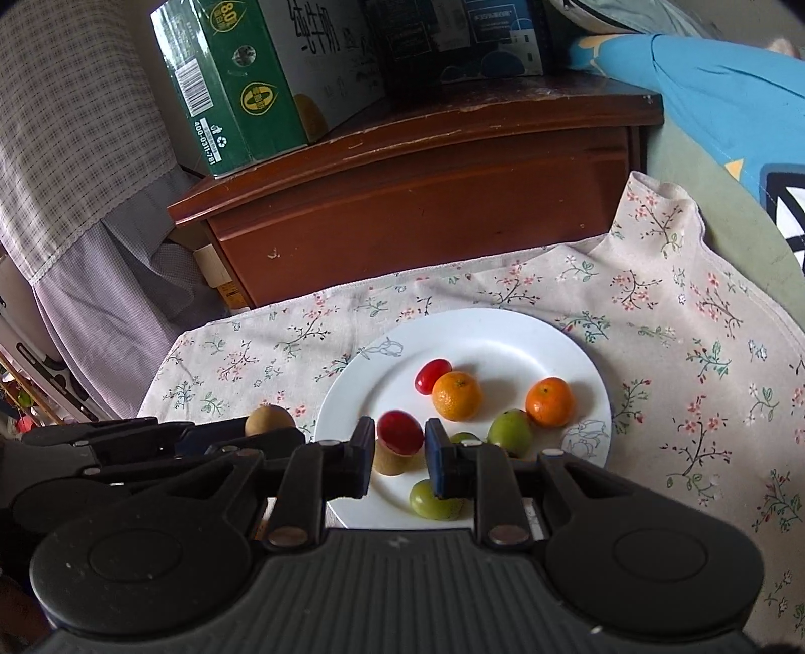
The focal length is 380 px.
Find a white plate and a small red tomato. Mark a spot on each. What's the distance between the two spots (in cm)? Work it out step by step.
White plate: at (509, 350), depth ≈ 27.6 cm
Small red tomato: at (434, 369), depth ≈ 26.5 cm
Gap across the image ≈ 6.0 cm
Depth gap = 27.6 - 26.5 = 1.1 cm
Distance = sqrt(gap across the image^2 + depth gap^2) = sqrt(6.0^2 + 1.1^2) = 6.1 cm
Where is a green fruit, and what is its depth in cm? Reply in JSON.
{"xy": [509, 432], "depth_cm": 20.6}
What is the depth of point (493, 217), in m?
0.331
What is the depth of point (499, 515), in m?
0.064
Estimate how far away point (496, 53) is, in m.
0.367
